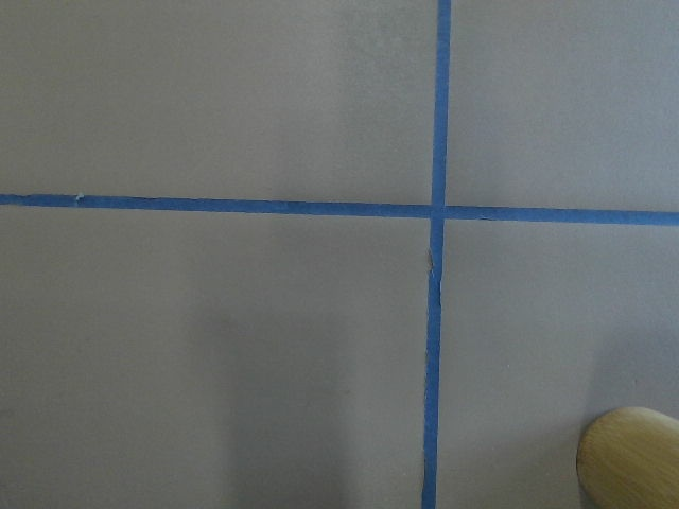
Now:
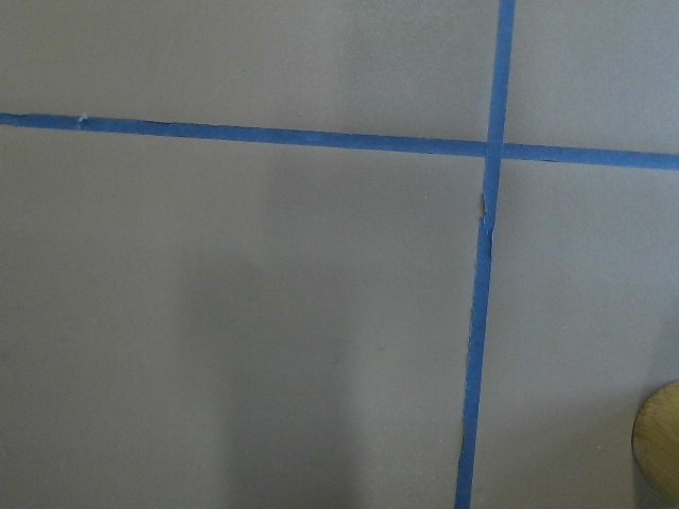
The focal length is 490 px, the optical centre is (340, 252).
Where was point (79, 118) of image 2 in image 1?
[76, 196]
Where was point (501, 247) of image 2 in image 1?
[448, 296]
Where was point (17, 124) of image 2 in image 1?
[21, 204]
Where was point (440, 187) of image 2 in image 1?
[393, 245]
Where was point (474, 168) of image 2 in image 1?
[421, 227]
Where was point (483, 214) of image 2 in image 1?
[431, 268]
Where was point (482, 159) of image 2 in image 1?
[427, 220]
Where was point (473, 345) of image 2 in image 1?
[429, 384]
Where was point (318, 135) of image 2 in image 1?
[285, 204]
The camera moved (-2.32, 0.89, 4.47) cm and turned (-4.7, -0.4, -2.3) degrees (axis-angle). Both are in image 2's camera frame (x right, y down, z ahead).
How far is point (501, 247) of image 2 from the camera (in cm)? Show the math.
Same point in image 1: (448, 296)
Lens distortion: small
Without the rotation = (448, 296) rotated by (4.7, 0.4, 2.3) degrees = (450, 260)
Parallax in x = 450 - 501 = -51 px
Pixels from centre = 450 - 340 = 110 px
Depth = (focal length × move right - pixels from centre × move ahead) / parallax = (490 × (-2.32) - 110 × 4.47) / (-51) = (-1136.8 - 491.7) / (-51) = -1628.5 / (-51) = 31.9 cm
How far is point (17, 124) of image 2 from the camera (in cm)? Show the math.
Same point in image 1: (21, 204)
Lens distortion: small
Without the rotation = (21, 204) rotated by (4.7, 0.4, 2.3) degrees = (25, 150)
Parallax in y = 150 - 124 = 26 px
Pixels from centre = 150 - 252 = -102 px
Depth = (focal length × move down - pixels from centre × move ahead) / parallax = (490 × 0.89 - (-102) × 4.47) / 26 = (436.1 - (-455.94)) / 26 = 892.04 / 26 = 34.3 cm
